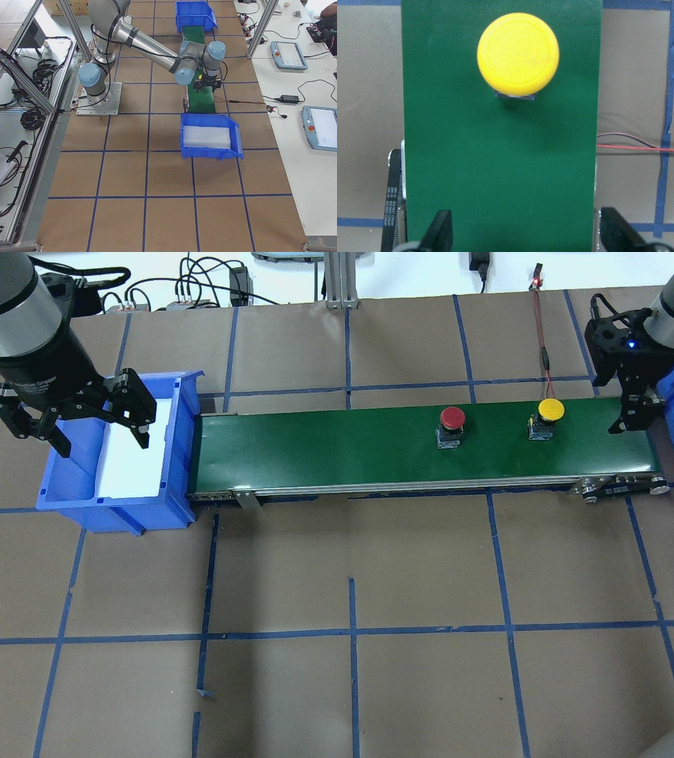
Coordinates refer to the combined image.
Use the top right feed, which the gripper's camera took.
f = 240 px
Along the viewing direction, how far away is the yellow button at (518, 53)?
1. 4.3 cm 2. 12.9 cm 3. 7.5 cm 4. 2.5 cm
2
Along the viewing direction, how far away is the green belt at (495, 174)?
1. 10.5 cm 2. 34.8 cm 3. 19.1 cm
3
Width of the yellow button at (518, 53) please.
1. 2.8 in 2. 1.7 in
2
